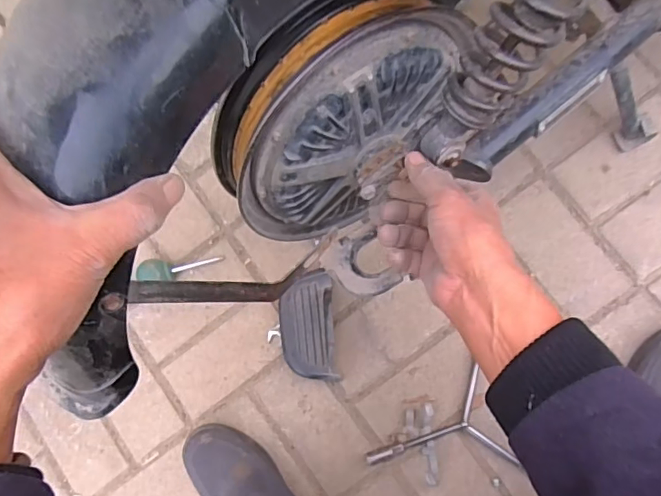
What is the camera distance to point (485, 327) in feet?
1.035

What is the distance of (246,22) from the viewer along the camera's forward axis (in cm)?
25.6

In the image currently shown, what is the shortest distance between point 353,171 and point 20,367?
0.330 metres

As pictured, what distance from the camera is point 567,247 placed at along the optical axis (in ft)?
2.223

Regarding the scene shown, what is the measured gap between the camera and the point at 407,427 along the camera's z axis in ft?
2.113

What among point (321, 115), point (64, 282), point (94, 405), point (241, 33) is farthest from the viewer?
point (321, 115)

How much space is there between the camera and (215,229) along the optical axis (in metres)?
0.770

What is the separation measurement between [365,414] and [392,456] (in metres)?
0.066

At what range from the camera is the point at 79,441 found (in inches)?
29.02

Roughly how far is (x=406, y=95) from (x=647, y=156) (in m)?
0.425

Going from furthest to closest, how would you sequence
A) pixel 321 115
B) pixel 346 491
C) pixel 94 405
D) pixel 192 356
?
pixel 192 356 → pixel 346 491 → pixel 321 115 → pixel 94 405

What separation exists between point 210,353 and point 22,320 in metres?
0.532

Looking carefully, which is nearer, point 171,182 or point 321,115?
point 171,182

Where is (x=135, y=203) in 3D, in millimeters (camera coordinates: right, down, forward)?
(-89, -18, 244)

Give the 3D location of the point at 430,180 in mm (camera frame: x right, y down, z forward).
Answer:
(73, -45, 372)

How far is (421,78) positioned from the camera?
0.443m

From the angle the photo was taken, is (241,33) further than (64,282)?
Yes

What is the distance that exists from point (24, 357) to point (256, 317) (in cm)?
50.8

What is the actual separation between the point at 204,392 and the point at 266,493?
7.05 inches

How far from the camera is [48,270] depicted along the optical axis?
8.73 inches

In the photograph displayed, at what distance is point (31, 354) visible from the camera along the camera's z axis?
21.8 centimetres

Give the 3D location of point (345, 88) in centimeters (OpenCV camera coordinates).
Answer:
(1.2, -11.6, 40.4)

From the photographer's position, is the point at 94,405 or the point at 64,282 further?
the point at 94,405
